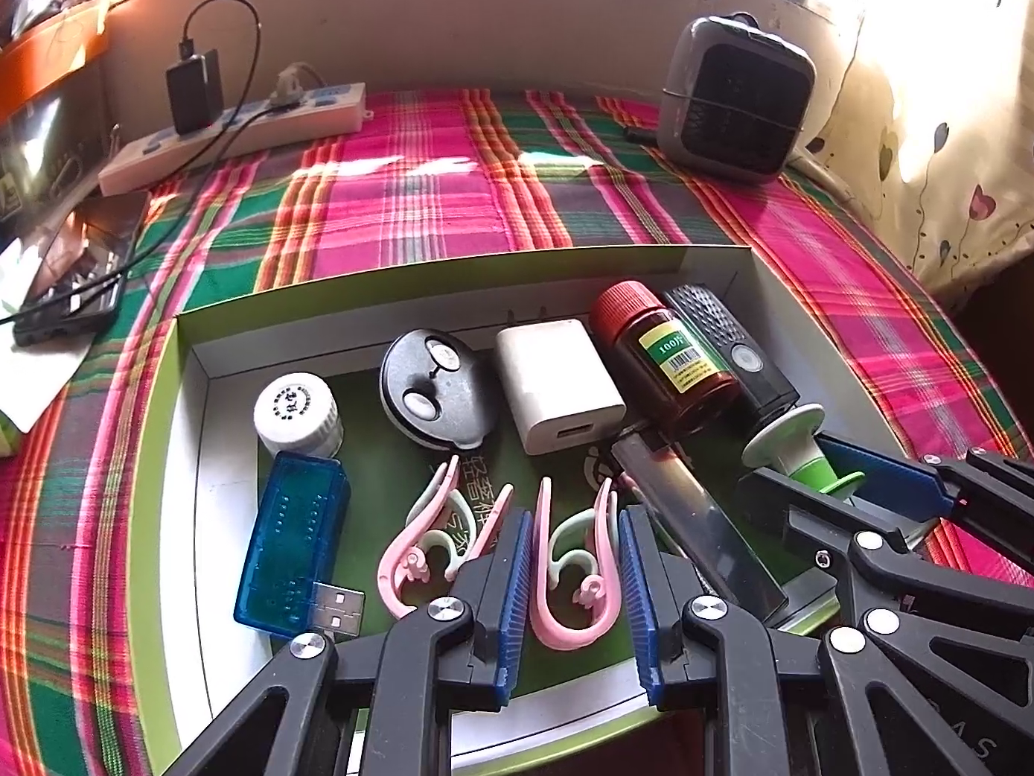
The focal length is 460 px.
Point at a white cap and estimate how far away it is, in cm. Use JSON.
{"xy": [298, 414], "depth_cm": 11.7}
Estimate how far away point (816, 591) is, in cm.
13.3
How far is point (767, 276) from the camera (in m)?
0.18
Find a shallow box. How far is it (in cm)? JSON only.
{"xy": [202, 373], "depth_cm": 13.0}
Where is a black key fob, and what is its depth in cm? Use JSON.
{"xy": [432, 388], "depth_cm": 13.1}
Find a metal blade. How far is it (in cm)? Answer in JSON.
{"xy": [693, 529], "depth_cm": 12.9}
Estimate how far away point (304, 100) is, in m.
0.26
